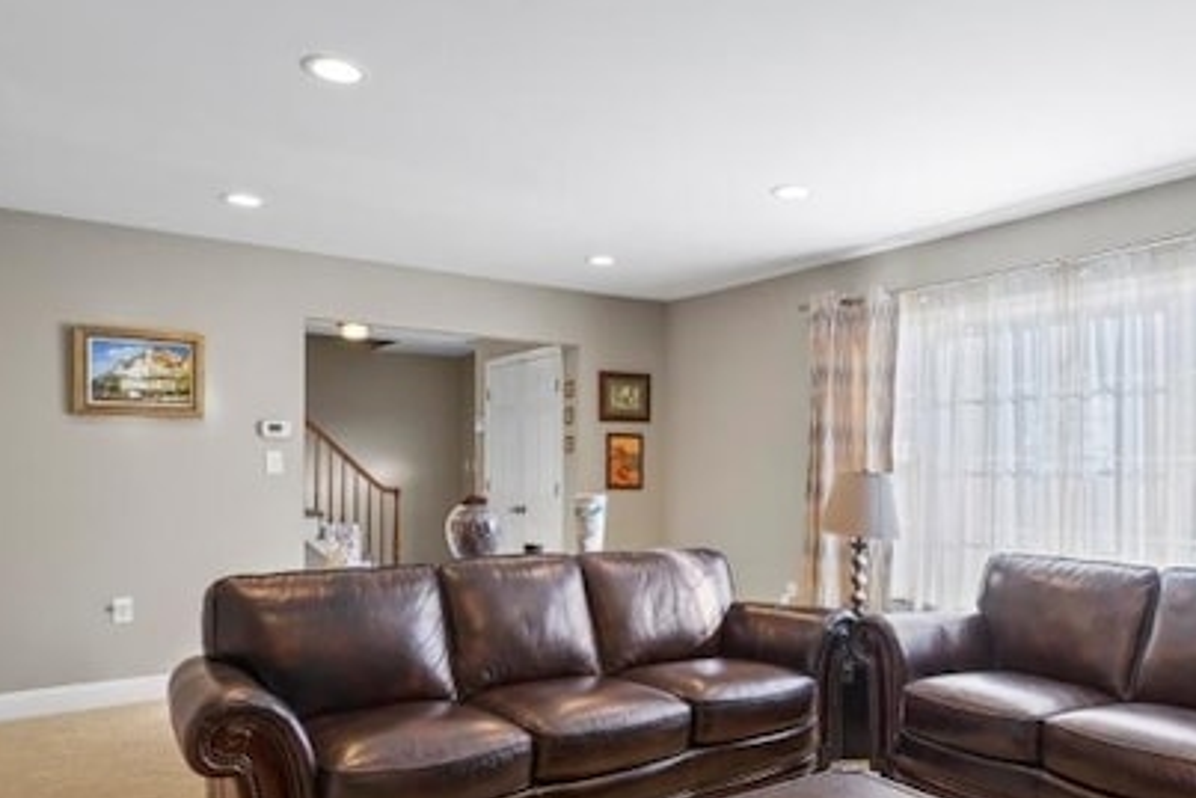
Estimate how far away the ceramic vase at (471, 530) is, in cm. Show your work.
Edges: (471, 493), (471, 559)
Real size ≈ 26.8 cm
Size in the image = 559 − 493 = 66 px
Focal length ≈ 920 px
Depth = focal length × real size / size in the image = 920 × 26.8 / 66 = 373.6 cm
